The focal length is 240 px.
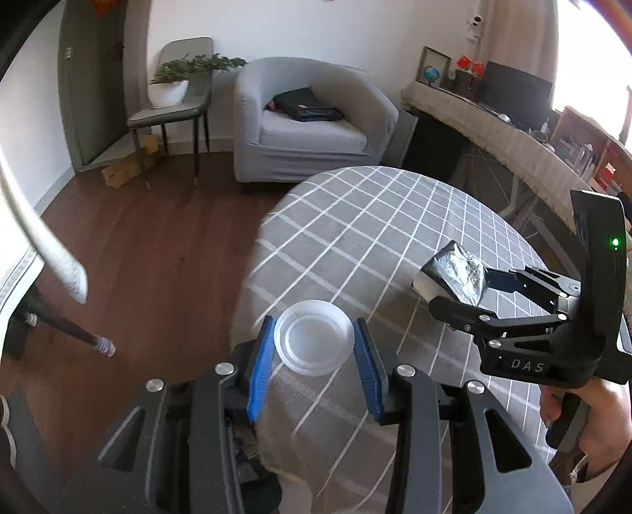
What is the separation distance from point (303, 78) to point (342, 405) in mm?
1503

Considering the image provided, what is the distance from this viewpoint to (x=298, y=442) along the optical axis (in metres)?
0.118

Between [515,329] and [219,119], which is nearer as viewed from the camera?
[515,329]

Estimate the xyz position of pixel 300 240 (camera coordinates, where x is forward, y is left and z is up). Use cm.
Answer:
(22.9, 1.4, 2.1)

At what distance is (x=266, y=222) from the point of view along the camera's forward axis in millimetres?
237

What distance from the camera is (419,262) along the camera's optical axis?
0.238 metres

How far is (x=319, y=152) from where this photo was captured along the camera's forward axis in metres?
0.972

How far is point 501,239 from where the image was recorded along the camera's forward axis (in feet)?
1.032

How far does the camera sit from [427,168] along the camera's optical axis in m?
1.468

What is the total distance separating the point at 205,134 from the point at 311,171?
0.804 meters

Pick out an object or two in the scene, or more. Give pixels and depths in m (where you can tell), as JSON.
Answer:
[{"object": "pack", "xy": [458, 273], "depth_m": 0.166}, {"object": "round table", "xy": [355, 222], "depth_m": 0.264}, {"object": "grey armchair", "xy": [308, 123], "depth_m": 0.975}, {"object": "potted plant", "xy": [173, 87], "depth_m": 0.799}, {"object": "long desk", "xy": [513, 135]}, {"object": "white plastic lid", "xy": [314, 342], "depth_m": 0.121}]

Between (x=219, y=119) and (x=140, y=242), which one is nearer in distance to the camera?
(x=140, y=242)

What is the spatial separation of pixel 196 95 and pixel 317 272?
4.614ft

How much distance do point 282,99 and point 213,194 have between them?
2.033ft

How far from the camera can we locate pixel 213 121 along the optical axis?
127.6 centimetres

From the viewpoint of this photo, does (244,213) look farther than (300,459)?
Yes

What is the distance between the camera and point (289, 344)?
12.0 cm

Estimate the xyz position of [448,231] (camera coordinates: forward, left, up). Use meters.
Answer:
(0.289, -0.179, 0.041)
